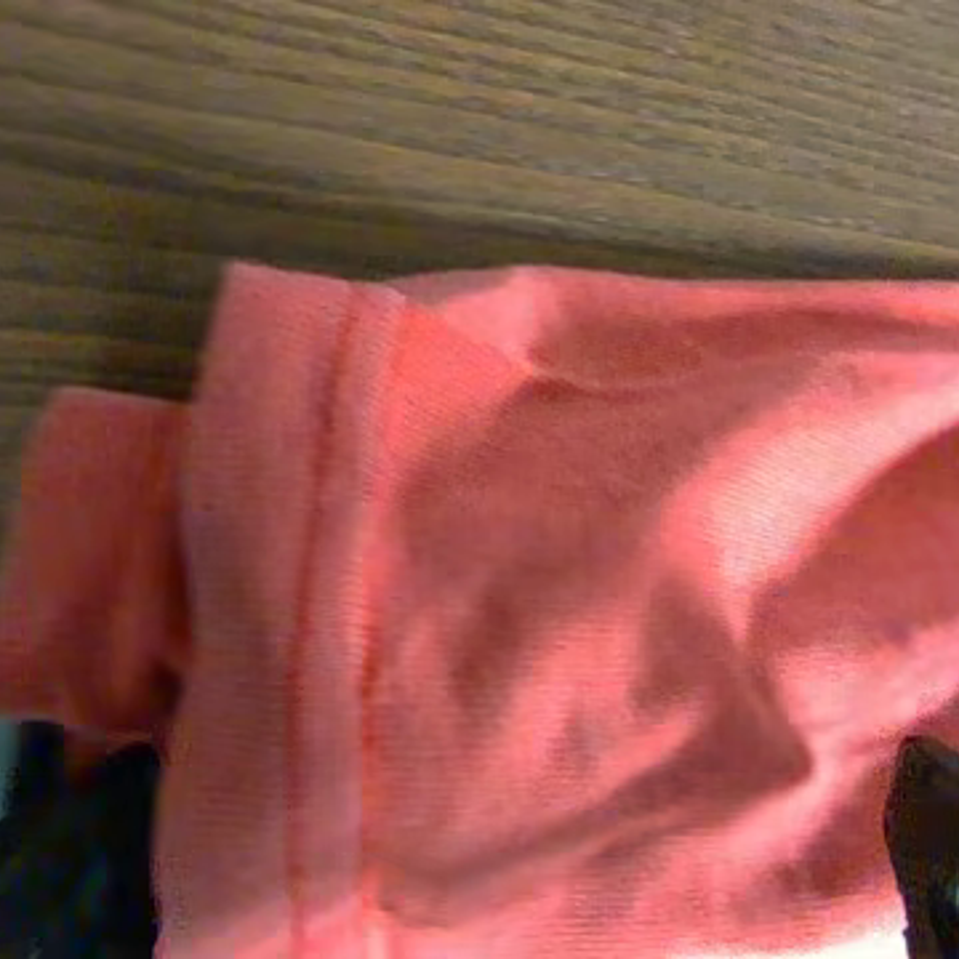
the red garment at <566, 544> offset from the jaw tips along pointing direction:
1 inch
